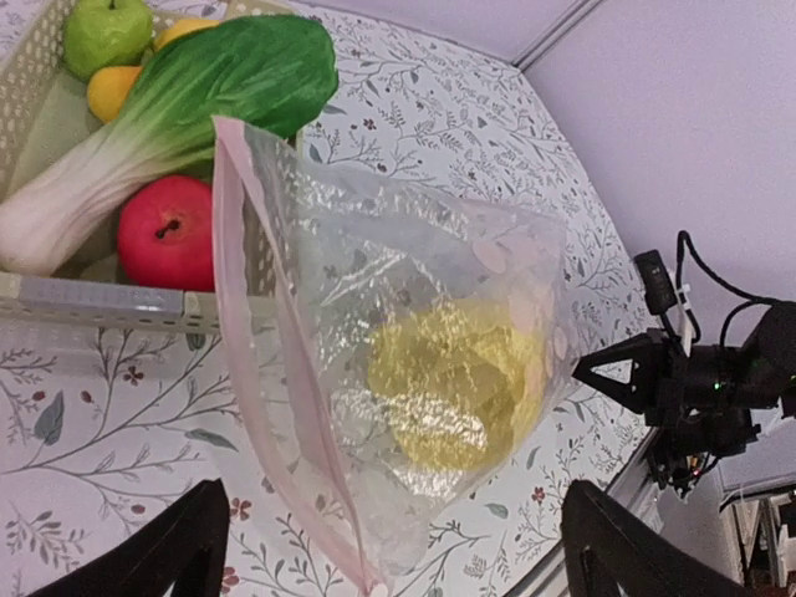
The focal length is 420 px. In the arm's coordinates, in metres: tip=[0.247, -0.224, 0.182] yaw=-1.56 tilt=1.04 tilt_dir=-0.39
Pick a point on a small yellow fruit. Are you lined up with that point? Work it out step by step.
Small yellow fruit: at (112, 83)
Where the gripper would land if it went straight down: (235, 491)
Offset right in the image: about -0.151 m
Offset up in the image: about 0.241 m
Image right, in the arm's axes = (cos(yaw), sin(yaw)) = (cos(-1.56), sin(-1.56)) = (0.011, -1.000)
Image up, in the arm's axes = (-sin(yaw), cos(yaw)) = (1.000, 0.011)
Move = offset right * image right + offset up * image up = -0.151 * (0.011, -1.000) + 0.241 * (1.000, 0.011) = (0.239, 0.154) m
Goal = tip + move = (0.247, -0.224) + (0.239, 0.154) = (0.486, -0.070) m
Distance to move = sqrt(0.239^2 + 0.154^2) = 0.284 m
Lined up (within 0.02 m)? 0.284 >= 0.02, so no
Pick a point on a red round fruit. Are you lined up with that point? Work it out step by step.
Red round fruit: at (164, 239)
Where the gripper would land if it went straight down: (235, 491)
Offset right in the image: about -0.070 m
Offset up in the image: about 0.120 m
Image right, in the arm's axes = (cos(yaw), sin(yaw)) = (cos(-1.56), sin(-1.56)) = (0.011, -1.000)
Image up, in the arm's axes = (-sin(yaw), cos(yaw)) = (1.000, 0.011)
Move = offset right * image right + offset up * image up = -0.070 * (0.011, -1.000) + 0.120 * (1.000, 0.011) = (0.119, 0.071) m
Goal = tip + move = (0.247, -0.224) + (0.119, 0.071) = (0.366, -0.153) m
Distance to move = sqrt(0.119^2 + 0.071^2) = 0.139 m
Lined up (within 0.02 m)? 0.139 >= 0.02, so no
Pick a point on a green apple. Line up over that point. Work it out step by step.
Green apple: at (108, 31)
Where the gripper would land if it went straight down: (235, 491)
Offset right in the image: about -0.175 m
Offset up in the image: about 0.276 m
Image right, in the arm's axes = (cos(yaw), sin(yaw)) = (cos(-1.56), sin(-1.56)) = (0.011, -1.000)
Image up, in the arm's axes = (-sin(yaw), cos(yaw)) = (1.000, 0.011)
Move = offset right * image right + offset up * image up = -0.175 * (0.011, -1.000) + 0.276 * (1.000, 0.011) = (0.274, 0.178) m
Goal = tip + move = (0.247, -0.224) + (0.274, 0.178) = (0.521, -0.046) m
Distance to move = sqrt(0.274^2 + 0.178^2) = 0.327 m
Lined up before moving (within 0.02 m)? 0.327 >= 0.02, so no
